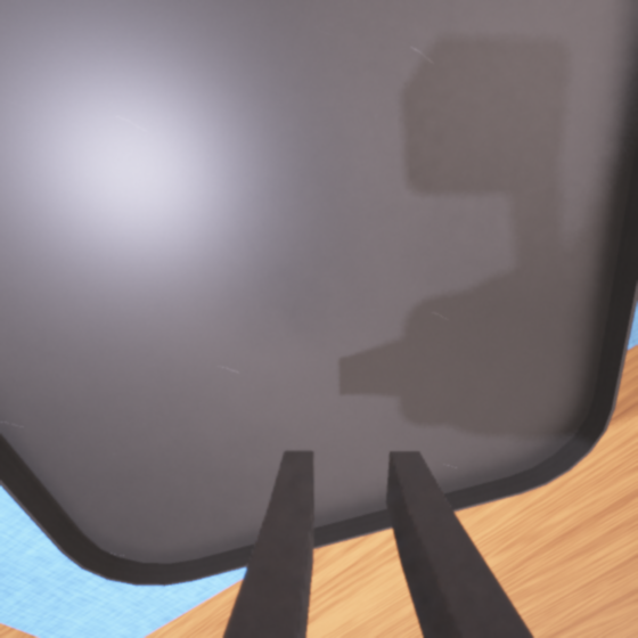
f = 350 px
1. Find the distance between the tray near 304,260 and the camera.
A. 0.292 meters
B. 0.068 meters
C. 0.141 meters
C.
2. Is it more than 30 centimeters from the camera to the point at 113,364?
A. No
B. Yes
A.
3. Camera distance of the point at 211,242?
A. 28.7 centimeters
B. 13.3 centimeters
B.
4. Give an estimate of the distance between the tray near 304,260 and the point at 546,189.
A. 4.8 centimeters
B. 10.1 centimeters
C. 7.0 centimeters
B.
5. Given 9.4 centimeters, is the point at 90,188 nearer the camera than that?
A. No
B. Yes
A.
